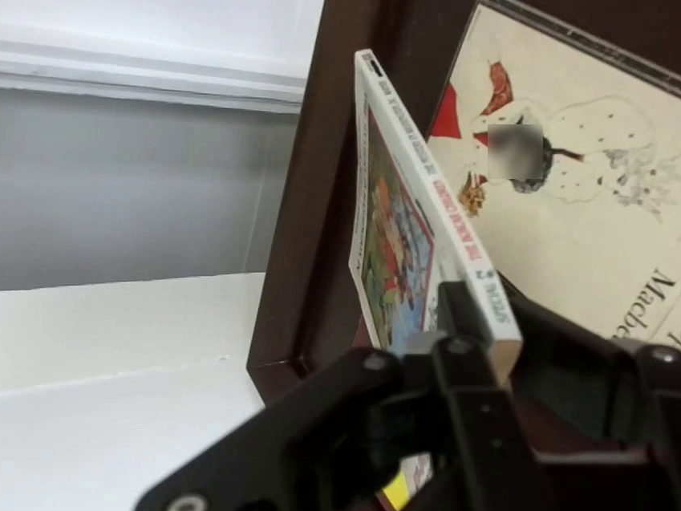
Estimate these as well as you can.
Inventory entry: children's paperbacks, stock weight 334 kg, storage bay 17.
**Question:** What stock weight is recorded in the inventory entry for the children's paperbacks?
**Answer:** The recorded stock weight is 334 kg.

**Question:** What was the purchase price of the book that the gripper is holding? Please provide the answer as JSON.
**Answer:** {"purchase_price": null, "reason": "The price cannot be determined from the photo."}

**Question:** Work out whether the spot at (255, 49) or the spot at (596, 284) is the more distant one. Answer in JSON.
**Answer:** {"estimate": "spot at (255, 49)"}

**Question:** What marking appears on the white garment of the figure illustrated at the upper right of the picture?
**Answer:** The white garment is marked with small dark spots.

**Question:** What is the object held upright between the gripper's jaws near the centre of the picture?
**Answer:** It is a thin book with a white spine.

